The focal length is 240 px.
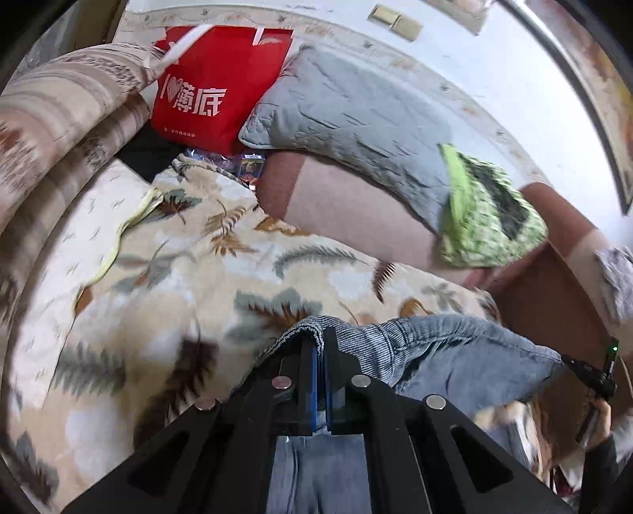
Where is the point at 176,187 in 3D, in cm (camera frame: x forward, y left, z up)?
(46.8, 31.9, 19.4)

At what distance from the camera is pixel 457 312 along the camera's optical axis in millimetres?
594

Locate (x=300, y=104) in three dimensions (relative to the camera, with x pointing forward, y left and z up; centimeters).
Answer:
(45.7, 3.4, 38.3)

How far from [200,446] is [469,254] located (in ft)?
2.346

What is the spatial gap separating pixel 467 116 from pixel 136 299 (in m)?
1.041

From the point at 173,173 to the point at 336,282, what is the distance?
47.5 cm

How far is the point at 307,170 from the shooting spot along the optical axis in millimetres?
559

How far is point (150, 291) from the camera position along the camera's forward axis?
25.4 cm

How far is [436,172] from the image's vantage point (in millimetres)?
546

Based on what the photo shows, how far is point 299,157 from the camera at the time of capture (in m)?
0.550

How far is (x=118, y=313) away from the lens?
245 millimetres

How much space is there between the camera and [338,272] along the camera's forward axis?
0.513m

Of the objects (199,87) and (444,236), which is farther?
(444,236)

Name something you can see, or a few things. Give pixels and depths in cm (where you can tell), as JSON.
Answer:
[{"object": "green checked cushion", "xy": [486, 213], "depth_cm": 55.2}, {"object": "striped rolled blanket", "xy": [59, 118]}, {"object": "red bag", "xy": [222, 82], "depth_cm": 35.2}, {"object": "grey quilted cushion", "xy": [348, 115], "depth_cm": 48.0}, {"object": "leaf-patterned blanket", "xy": [197, 257], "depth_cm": 35.0}]

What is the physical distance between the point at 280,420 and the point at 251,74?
0.567m

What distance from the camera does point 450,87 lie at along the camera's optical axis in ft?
1.826

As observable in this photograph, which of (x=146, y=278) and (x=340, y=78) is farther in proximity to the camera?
(x=340, y=78)

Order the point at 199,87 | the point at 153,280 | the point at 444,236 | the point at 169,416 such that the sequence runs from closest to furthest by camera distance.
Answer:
the point at 169,416, the point at 153,280, the point at 199,87, the point at 444,236
